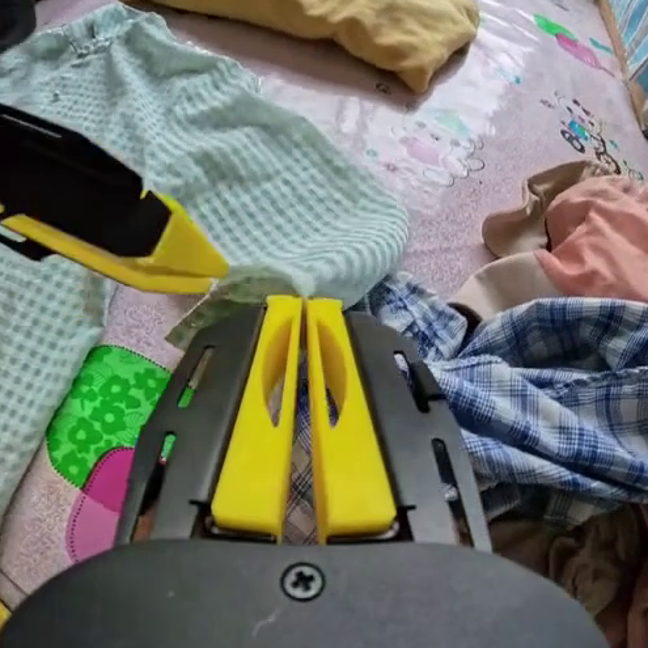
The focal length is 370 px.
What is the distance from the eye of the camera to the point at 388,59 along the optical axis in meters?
0.481

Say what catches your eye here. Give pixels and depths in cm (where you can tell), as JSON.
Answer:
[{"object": "cyan checkered long sleeve", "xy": [186, 140], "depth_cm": 42.6}, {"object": "blue plaid shirt", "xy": [632, 389]}, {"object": "bed", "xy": [502, 88], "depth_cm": 57.1}]

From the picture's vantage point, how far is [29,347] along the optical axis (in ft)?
0.956

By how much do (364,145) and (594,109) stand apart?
618mm

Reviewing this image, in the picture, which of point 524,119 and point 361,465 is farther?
point 524,119

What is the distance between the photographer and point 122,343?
0.320 metres

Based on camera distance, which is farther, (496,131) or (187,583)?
(496,131)

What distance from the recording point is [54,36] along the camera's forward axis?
446 millimetres

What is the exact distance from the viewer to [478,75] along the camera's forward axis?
0.571 metres

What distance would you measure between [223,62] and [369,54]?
23.6cm

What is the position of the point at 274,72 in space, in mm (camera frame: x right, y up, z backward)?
(-76, 414, -513)

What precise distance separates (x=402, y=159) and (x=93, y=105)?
493 millimetres

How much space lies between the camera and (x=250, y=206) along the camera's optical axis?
0.382 m

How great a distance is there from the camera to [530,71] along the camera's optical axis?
0.613 meters

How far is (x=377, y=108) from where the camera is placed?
0.507 m

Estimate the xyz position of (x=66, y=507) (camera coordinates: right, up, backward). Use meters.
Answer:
(-0.229, -0.172, -0.258)

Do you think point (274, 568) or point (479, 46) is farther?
point (479, 46)

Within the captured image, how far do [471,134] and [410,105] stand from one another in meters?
0.109
